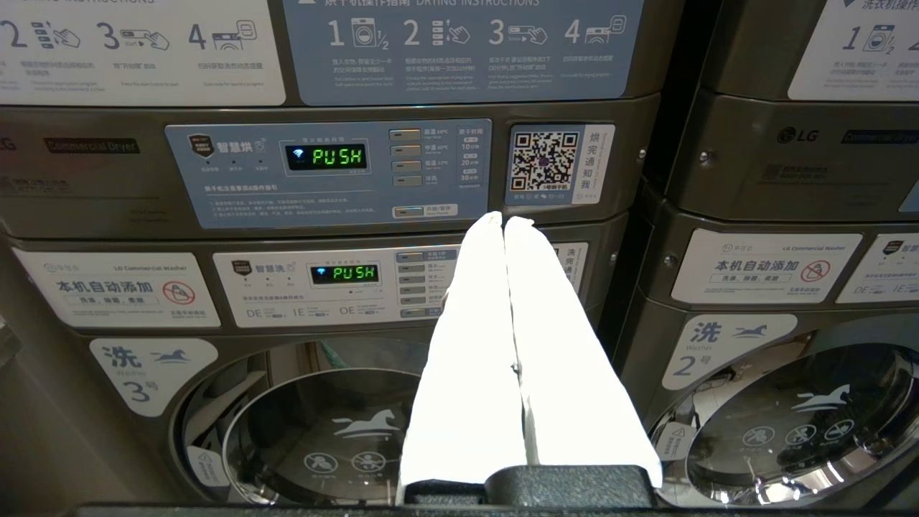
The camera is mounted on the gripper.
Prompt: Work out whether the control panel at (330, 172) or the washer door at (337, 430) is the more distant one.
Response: the washer door

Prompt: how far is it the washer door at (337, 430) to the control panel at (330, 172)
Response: 43.4 centimetres

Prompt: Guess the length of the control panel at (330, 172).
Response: 28.1 centimetres

